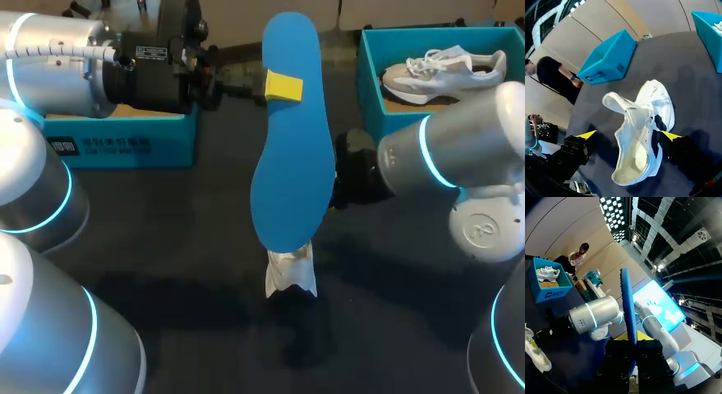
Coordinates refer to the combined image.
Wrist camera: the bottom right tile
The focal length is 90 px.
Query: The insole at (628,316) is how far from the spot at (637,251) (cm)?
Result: ~791.8 cm
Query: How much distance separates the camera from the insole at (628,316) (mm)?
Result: ~72 mm
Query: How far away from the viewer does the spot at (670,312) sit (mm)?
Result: ~1395 mm
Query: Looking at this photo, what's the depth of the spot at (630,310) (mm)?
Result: ~72 mm
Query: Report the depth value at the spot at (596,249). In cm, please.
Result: ~237.2 cm
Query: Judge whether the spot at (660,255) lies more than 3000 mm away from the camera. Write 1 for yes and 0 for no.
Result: 1
